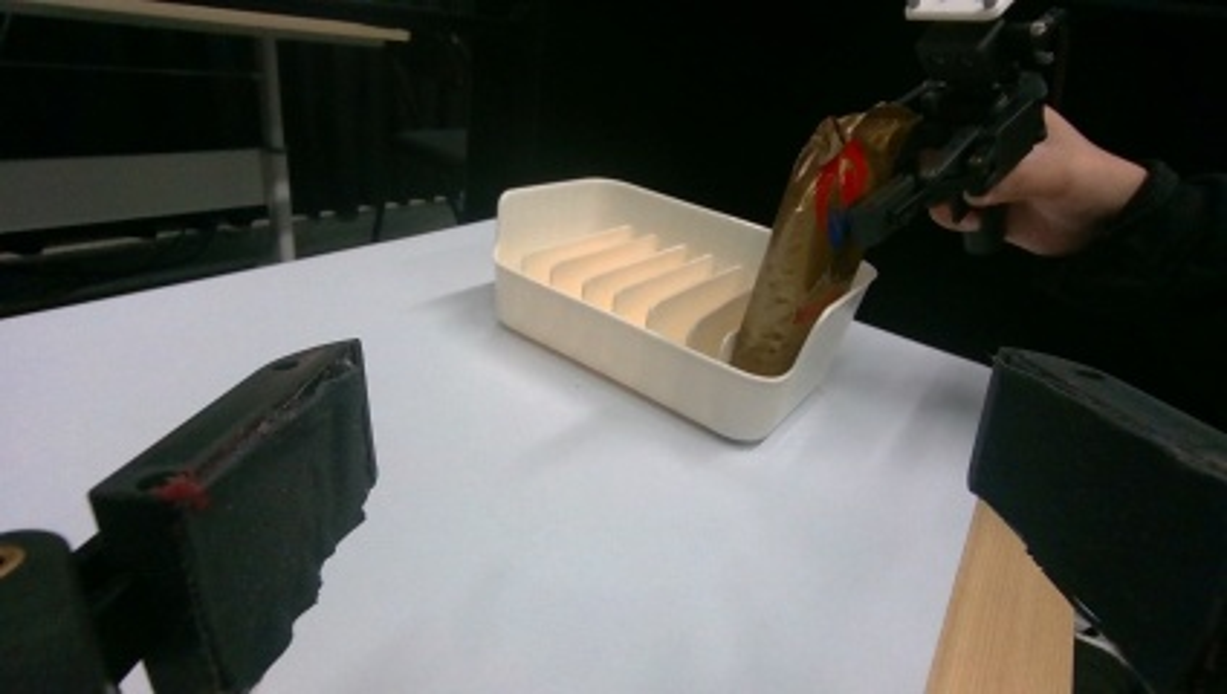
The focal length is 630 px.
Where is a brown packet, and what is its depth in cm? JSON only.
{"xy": [846, 160], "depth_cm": 33.9}
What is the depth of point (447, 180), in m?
2.684
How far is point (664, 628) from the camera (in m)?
0.247
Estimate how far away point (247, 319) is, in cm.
40.9
